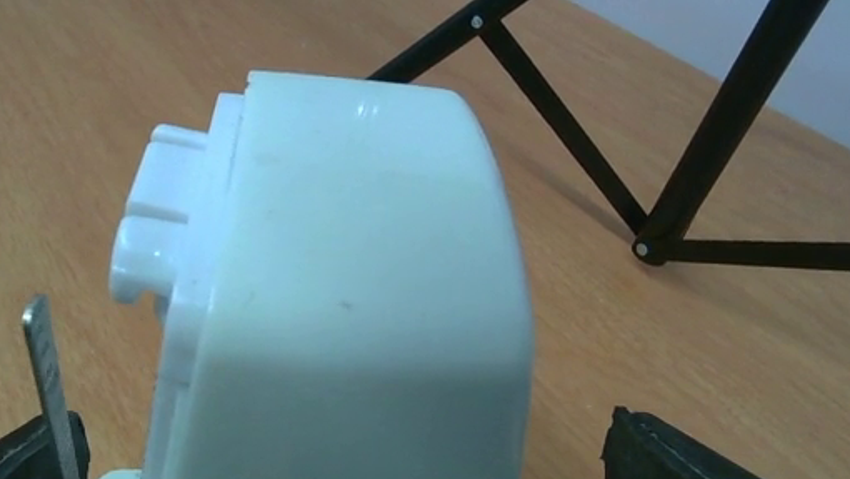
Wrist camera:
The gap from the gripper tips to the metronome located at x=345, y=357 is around 54mm.
